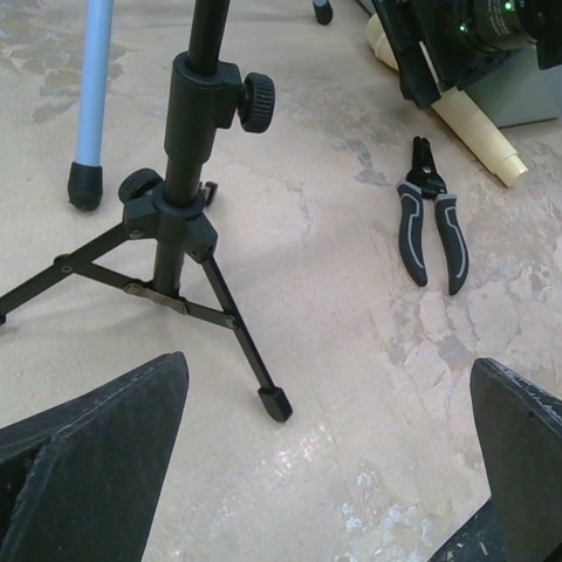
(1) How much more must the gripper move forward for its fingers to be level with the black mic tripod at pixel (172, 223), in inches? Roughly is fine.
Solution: 3 in
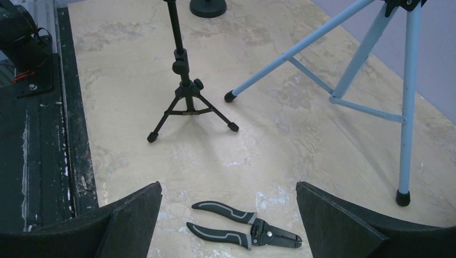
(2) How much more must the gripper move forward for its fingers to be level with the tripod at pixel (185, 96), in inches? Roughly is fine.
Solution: 10 in
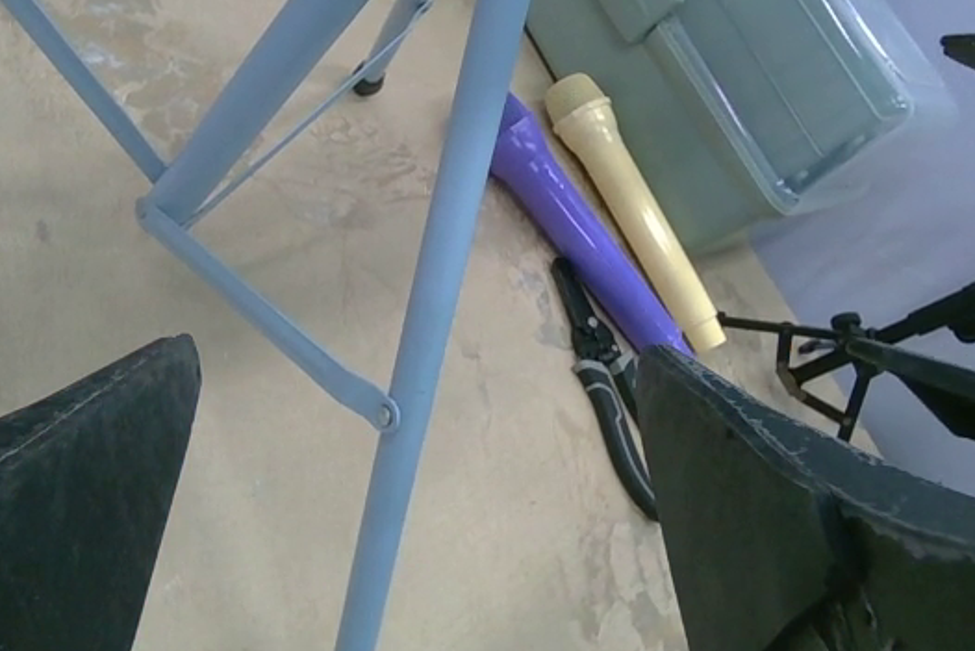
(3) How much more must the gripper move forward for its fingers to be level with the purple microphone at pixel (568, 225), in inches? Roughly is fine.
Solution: 11 in
